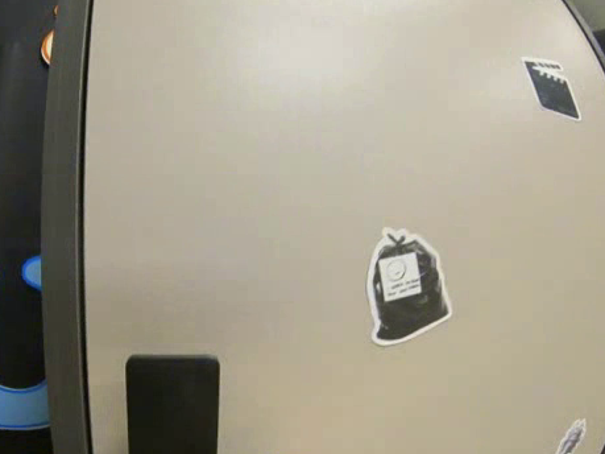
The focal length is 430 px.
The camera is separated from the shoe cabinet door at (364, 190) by 18.5 cm.
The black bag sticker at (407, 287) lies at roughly 18.6 cm from the camera.
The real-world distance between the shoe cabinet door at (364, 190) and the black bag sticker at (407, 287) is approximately 5.0 cm.
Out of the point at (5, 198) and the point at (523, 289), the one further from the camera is the point at (5, 198).
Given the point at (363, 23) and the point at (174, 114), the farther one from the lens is the point at (363, 23).
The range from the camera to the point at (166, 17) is 17.2 cm.
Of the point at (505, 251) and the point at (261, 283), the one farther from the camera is the point at (505, 251).
